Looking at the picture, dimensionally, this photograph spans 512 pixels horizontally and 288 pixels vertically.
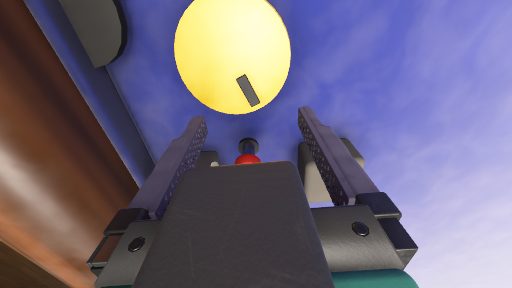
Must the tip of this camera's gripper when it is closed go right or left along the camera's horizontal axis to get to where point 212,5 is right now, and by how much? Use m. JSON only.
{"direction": "left", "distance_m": 0.029}

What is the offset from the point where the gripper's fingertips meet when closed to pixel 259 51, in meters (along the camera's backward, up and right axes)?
(0.009, 0.056, 0.007)

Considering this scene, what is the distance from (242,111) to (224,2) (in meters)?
0.088

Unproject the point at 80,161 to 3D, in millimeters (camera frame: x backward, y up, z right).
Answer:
(-174, -16, -162)

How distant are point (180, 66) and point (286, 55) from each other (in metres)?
0.093

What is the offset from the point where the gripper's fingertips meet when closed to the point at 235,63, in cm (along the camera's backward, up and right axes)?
(0.5, 4.8, -1.4)

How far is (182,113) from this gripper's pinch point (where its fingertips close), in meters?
0.113

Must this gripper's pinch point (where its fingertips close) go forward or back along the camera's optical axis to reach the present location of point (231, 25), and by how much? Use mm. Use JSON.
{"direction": "back", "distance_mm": 20}

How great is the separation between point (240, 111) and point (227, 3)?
87mm

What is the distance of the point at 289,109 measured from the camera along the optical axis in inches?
9.27

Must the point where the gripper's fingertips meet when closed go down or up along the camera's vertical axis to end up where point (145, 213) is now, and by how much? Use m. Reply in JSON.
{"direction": "down", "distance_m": 0.050}

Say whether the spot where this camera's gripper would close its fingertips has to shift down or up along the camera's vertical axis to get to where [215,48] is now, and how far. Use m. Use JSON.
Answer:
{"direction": "up", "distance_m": 0.058}

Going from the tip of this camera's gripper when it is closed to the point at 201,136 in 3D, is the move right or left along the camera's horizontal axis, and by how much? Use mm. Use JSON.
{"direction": "left", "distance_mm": 40}

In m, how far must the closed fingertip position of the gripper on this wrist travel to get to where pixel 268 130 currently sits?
0.086

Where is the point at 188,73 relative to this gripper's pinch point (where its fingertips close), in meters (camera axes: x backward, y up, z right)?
(0.000, 0.041, -0.056)

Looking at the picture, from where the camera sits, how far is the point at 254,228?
35 mm

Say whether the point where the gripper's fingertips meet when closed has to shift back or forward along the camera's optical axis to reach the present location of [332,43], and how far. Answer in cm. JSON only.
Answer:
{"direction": "forward", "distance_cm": 2.9}

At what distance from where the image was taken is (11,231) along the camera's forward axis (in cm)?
16.5

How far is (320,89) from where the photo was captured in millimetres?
222

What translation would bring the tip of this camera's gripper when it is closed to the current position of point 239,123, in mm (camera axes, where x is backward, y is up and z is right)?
(-78, 5, -18)
